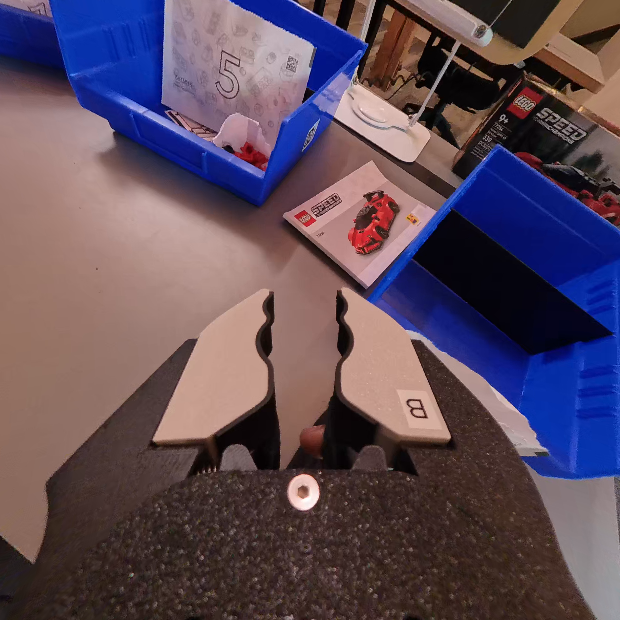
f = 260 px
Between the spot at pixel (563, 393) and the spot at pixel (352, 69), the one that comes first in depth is the spot at pixel (563, 393).
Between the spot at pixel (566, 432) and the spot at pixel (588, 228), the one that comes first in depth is the spot at pixel (566, 432).
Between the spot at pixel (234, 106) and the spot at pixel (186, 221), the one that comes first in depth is the spot at pixel (186, 221).
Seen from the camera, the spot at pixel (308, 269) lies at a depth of 28.6cm.
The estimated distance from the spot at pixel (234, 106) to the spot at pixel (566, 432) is 46.7cm.
